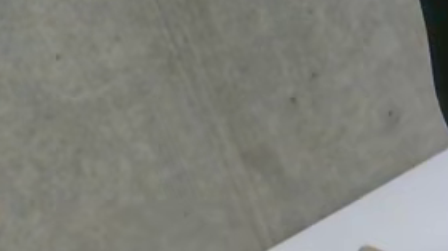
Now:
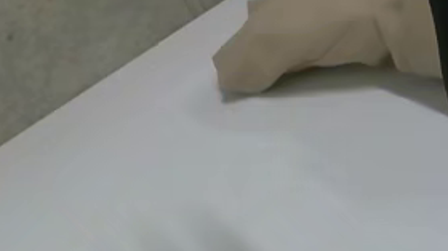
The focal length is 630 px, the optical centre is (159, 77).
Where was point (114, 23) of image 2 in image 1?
[183, 250]
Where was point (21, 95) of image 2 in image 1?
out of view
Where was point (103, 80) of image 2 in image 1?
out of view
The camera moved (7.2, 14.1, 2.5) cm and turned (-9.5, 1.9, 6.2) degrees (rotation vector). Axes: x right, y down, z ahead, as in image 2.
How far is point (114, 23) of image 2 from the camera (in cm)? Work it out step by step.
Same point in image 1: (183, 250)
Lens distortion: small
With the camera's turn undone = (183, 250) rotated by (9.5, -1.9, -6.2) degrees = (174, 139)
Shift in y = 139 - 23 = 116 px
Pixels from centre = 139 - 77 = 62 px
Depth = (focal length * move down - pixels from centre * move ahead) / shift = (630 * 14.1 - 62 * 2.5) / 116 = (8883 - 155) / 116 = 8728 / 116 = 75.2 cm
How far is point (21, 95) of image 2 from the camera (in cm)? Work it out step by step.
Same point in image 1: out of view, so can't triangulate
Depth by eye: about 72.4 cm
